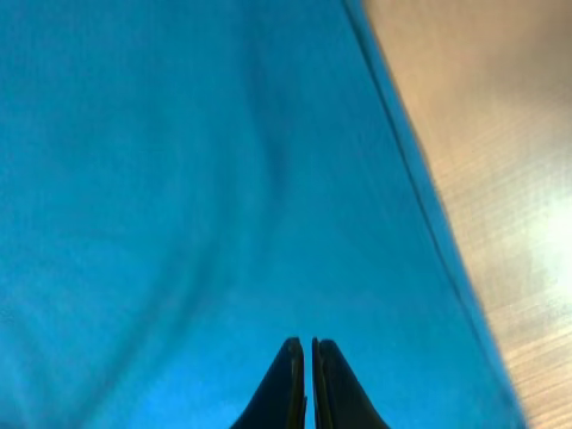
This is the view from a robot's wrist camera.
Along the viewing direction, how far away is the surface at (81, 364)? Measure in meters.
0.295 meters.

What's the 3D distance the surface at (476, 370) to the surface at (403, 22)? Measure in meters.
0.223 meters.

What depth would a depth sensor at the camera report for the surface at (465, 368)? Measure in meters.
0.251 meters.

What's the camera's distance to the surface at (476, 370)? Measure in meters.
0.251 meters.

